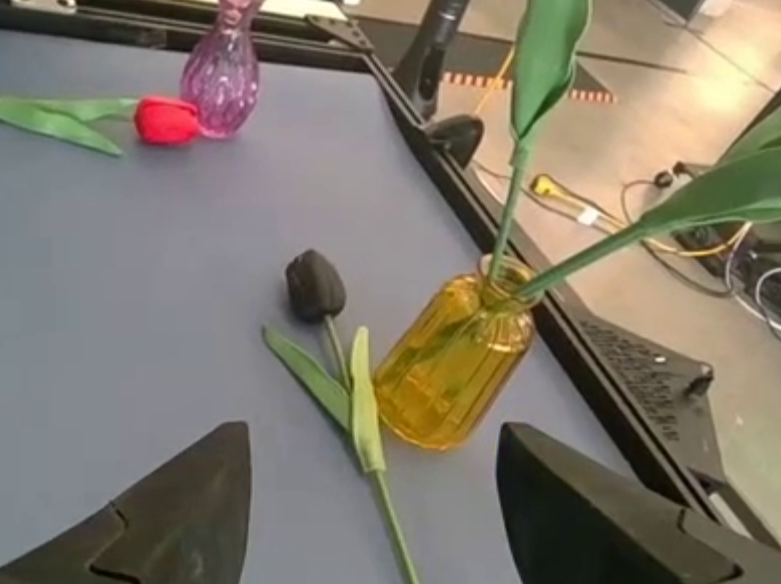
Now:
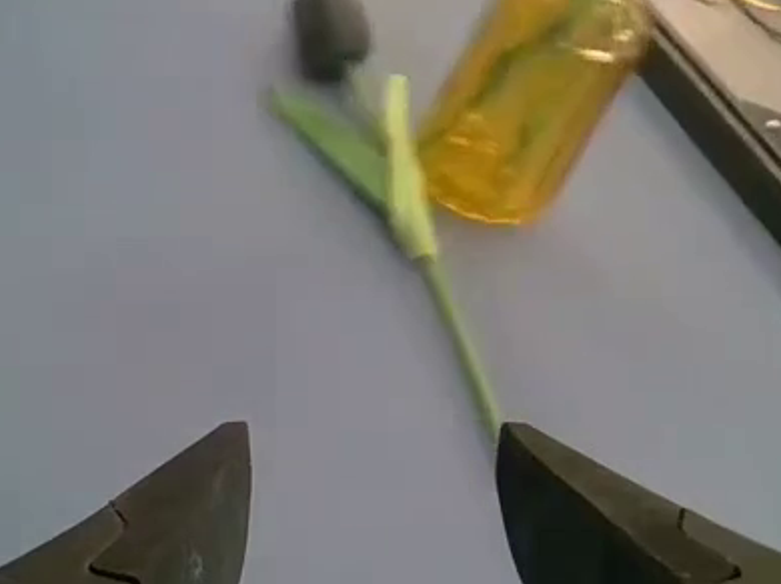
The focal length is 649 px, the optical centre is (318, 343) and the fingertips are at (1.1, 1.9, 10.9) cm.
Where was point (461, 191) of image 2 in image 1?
[405, 421]
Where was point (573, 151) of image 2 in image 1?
[485, 403]
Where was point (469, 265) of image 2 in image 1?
[409, 480]
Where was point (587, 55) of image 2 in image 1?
[493, 347]
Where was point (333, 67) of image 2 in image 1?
[315, 316]
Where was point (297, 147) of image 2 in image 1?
[282, 374]
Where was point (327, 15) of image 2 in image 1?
[315, 280]
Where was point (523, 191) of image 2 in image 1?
[449, 428]
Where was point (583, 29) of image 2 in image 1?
[490, 330]
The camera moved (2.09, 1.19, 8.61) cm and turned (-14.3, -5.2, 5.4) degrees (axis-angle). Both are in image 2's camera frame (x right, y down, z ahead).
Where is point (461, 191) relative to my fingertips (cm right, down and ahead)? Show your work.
Match in image 1: (405, 421)
Lens distortion: small
Corrected for the turn = (405, 421) rotated by (14.3, 5.2, -5.4) degrees = (466, 247)
Parallax in y = 247 - 191 = 56 px
Pixels from centre = 247 - 343 = -96 px
Depth = (focal length · move down - pixels from centre · move ahead) / parallax = (649 · 1.19 - (-96) · 8.61) / 56 = (772.31 - (-826.56)) / 56 = 1598.87 / 56 = 28.6 cm
Right of the camera = (x - centre x) · depth / focal length = (461 - 318) · 28.6 / 649 = 6.3 cm
Down from the camera = (y - centre y) · depth / focal length = (191 - 343) · 28.6 / 649 = -6.7 cm
Offset = (right, down, depth) - fingertips = (6.3, -6.7, 28.6) - (1.1, 1.9, 10.9) = (5.2, -8.6, 17.7) cm
Between the fingers? no
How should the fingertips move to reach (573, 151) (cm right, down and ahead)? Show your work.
Match in image 1: (485, 403)
Lens distortion: small
Corrected for the turn = (485, 403) rotated by (14.3, 5.2, -5.4) degrees = (549, 220)
Parallax in y = 220 - 151 = 69 px
Pixels from centre = 220 - 343 = -123 px
Depth = (focal length · move down - pixels from centre · move ahead) / parallax = (649 · 1.19 - (-123) · 8.61) / 69 = (772.31 - (-1059.03)) / 69 = 1831.34 / 69 = 26.5 cm
Right of the camera = (x - centre x) · depth / focal length = (573 - 318) · 26.5 / 649 = 10.4 cm
Down from the camera = (y - centre y) · depth / focal length = (151 - 343) · 26.5 / 649 = -7.8 cm
Offset = (right, down, depth) - fingertips = (10.4, -7.8, 26.5) - (1.1, 1.9, 10.9) = (9.3, -9.7, 15.6) cm
Between the fingers? no
